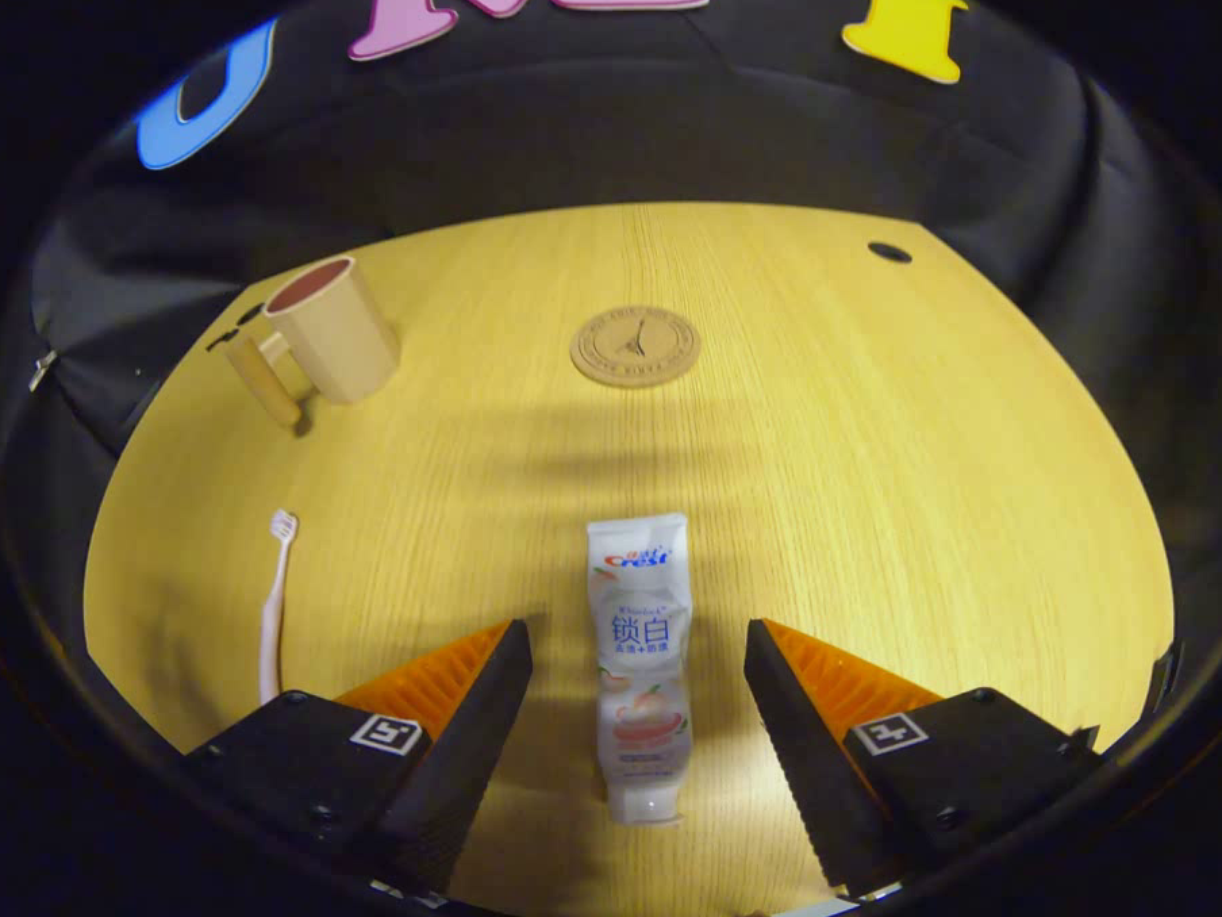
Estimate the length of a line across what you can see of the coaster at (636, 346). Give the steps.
Physical size ~ 9.3 cm
Edge pixels: (572, 346), (699, 346)
Size in the image = 699 - 572 = 127 px
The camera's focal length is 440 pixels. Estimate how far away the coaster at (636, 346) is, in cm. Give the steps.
Distance = focal length * physical size / size in the image = 440 * 9.3 / 127 = 32.2 cm
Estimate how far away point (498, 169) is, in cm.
41.4
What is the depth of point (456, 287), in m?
0.387
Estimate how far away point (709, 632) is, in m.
0.180
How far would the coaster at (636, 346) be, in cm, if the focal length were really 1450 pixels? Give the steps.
Distance = focal length * physical size / size in the image = 1450 * 9.3 / 127 = 106.2 cm
